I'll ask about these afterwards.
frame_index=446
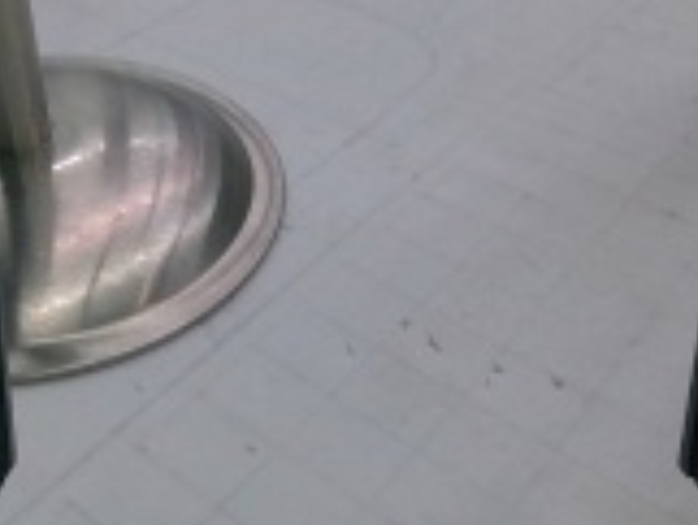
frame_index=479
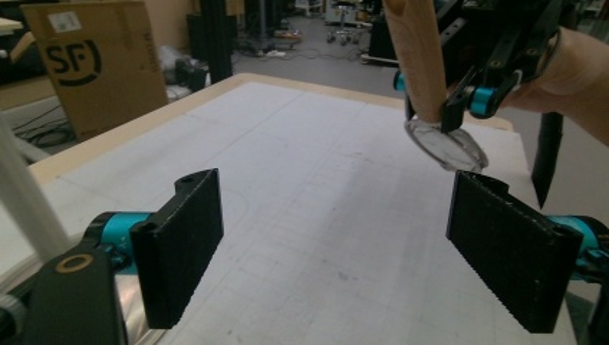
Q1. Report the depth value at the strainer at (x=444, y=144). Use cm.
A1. about 22.0 centimetres

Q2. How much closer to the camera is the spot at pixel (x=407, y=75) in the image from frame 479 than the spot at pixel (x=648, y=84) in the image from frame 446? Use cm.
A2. 17.1 centimetres

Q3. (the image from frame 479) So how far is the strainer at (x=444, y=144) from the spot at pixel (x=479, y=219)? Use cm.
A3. about 14.6 centimetres

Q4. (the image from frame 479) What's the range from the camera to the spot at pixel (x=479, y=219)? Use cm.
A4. about 8.7 centimetres

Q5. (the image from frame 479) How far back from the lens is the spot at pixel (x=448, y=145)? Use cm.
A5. about 21.9 centimetres

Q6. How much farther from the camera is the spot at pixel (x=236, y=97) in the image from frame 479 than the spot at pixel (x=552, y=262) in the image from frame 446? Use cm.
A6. 31.6 centimetres

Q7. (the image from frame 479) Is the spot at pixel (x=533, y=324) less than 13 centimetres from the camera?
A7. yes

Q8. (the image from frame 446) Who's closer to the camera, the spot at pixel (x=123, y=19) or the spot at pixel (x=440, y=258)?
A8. the spot at pixel (x=440, y=258)

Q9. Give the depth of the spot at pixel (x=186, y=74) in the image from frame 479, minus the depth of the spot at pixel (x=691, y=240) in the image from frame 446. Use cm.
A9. 199.9 centimetres

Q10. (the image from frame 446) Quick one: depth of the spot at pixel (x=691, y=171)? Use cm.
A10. about 30.1 centimetres

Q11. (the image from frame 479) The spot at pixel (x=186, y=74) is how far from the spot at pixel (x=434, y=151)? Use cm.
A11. about 236.4 centimetres

